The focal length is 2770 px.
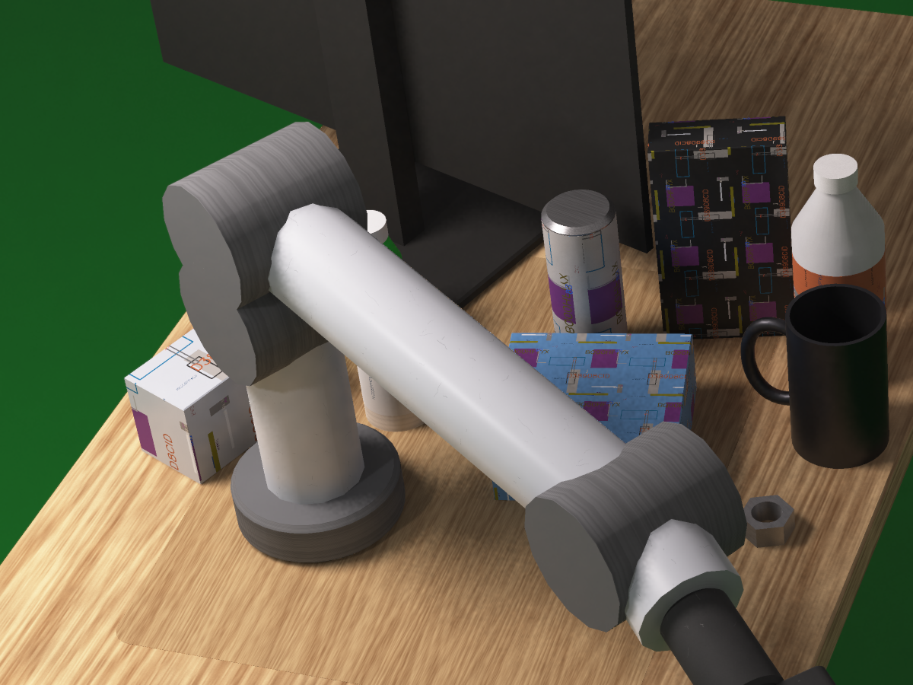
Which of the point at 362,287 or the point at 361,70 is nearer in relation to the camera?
the point at 362,287

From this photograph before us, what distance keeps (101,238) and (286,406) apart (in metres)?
1.597

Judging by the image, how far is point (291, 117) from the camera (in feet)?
11.669

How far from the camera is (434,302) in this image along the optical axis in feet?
5.616

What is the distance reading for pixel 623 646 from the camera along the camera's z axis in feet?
5.913

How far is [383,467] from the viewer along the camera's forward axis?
6.283 feet

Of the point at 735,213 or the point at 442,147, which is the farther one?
the point at 442,147

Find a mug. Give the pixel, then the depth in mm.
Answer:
[831,374], 1861 mm

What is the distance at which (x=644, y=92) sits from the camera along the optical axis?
7.557 ft

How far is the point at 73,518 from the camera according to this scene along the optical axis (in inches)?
77.35

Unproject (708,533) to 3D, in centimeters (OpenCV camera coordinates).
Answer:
(14.9, 11.3, 163.4)

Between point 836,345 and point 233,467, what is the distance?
0.446 m

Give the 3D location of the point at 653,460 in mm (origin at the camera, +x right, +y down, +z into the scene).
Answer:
(117, 70, 1639)

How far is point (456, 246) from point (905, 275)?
345mm

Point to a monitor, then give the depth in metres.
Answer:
[445, 109], 2.070 metres

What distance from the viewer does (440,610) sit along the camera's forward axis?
184.9 centimetres

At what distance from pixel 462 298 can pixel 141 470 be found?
0.282 meters

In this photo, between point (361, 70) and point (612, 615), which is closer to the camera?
point (612, 615)

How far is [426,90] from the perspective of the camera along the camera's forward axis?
207.2 centimetres
